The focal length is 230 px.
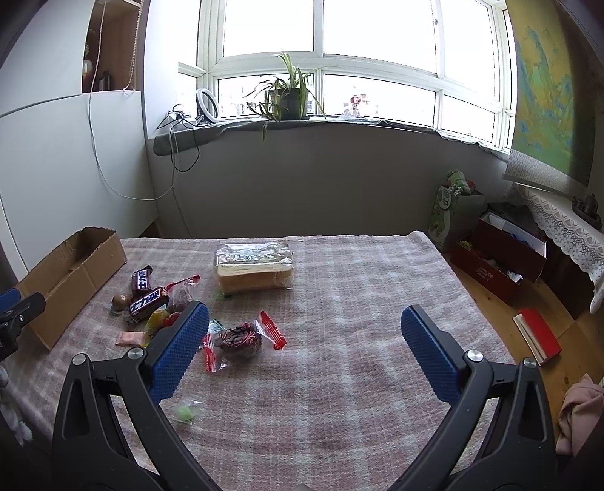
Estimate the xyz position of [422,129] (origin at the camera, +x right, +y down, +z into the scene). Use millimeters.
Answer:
(440, -400, 706)

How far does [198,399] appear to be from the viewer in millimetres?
167

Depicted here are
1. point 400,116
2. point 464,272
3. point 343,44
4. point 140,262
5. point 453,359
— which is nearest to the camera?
point 453,359

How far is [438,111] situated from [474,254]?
1252mm

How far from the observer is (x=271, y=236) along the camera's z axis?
862 millimetres

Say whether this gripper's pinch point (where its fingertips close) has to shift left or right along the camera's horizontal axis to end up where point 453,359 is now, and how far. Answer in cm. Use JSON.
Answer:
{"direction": "right", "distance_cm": 5.1}

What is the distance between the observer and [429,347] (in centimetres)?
7.5

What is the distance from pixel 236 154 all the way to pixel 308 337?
2.154 feet

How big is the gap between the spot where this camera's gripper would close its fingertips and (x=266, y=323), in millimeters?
124

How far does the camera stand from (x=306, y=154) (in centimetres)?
73.1

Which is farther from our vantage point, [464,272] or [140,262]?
[464,272]

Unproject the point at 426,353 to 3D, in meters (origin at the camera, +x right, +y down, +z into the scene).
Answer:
(0.050, 0.046, 0.076)

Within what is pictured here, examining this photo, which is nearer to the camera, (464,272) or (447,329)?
(447,329)

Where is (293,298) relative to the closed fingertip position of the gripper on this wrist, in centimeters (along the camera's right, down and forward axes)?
(-1.4, 4.2, 16.8)

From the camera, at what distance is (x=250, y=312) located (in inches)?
10.89

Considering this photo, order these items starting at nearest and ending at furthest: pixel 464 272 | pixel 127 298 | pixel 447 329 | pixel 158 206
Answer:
pixel 447 329
pixel 127 298
pixel 464 272
pixel 158 206

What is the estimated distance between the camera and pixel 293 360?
215mm

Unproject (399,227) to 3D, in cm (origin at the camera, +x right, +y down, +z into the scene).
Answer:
(38.5, -4.4, 87.5)

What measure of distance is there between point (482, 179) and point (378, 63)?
1.015 m

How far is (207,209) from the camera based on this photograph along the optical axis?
2.646 ft

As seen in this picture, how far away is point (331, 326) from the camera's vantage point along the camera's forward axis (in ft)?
0.832

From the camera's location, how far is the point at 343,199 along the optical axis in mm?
809

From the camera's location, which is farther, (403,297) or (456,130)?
(456,130)

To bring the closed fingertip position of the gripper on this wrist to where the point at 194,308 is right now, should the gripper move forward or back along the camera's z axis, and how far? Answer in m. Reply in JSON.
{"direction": "back", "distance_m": 0.032}

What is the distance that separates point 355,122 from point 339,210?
1.038ft

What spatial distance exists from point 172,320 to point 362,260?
0.955ft

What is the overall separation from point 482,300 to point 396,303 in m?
0.542
